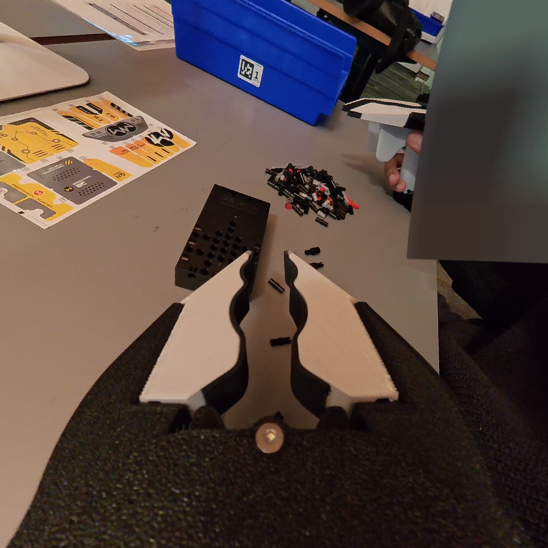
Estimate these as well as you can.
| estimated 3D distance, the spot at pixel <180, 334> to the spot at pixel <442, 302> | 0.344 m |
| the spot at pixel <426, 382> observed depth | 0.067 m |
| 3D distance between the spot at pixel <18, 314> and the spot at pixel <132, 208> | 0.114 m |
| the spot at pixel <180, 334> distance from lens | 0.081 m |
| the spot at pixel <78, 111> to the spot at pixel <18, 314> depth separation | 0.124 m |
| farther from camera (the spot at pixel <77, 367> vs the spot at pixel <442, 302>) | the spot at pixel <442, 302> |
